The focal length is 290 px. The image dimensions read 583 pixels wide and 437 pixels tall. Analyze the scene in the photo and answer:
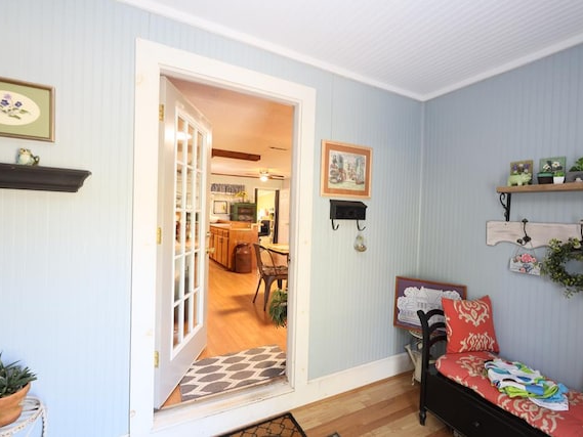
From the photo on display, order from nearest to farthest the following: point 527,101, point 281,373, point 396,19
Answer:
point 396,19
point 527,101
point 281,373

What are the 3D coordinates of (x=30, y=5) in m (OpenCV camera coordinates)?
(-1.19, -0.97, 1.37)

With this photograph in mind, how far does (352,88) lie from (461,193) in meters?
1.21

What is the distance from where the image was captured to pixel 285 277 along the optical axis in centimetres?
388

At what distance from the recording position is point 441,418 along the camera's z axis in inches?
69.3

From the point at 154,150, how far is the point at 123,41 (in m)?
0.56

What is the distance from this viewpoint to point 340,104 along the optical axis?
2165 mm

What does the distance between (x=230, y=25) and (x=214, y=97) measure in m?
1.04

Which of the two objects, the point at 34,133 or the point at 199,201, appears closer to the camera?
the point at 34,133

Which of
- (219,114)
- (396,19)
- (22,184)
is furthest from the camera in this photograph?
(219,114)

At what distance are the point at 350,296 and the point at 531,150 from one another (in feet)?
5.26

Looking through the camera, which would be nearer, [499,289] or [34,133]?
[34,133]

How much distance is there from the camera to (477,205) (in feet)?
6.97

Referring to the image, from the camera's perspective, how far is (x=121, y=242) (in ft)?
5.14

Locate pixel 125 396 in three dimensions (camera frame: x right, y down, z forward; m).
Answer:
(-0.89, 0.96, 1.59)

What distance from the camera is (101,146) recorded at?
1512mm

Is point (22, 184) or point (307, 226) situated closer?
point (22, 184)

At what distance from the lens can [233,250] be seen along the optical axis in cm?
631

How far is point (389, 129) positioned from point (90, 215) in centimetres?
218

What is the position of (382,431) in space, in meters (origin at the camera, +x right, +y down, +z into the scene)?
(0.60, 1.38, 1.83)

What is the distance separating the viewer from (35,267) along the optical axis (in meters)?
1.42

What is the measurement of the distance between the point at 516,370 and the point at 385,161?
1.65 m

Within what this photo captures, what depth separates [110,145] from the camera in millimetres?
1528
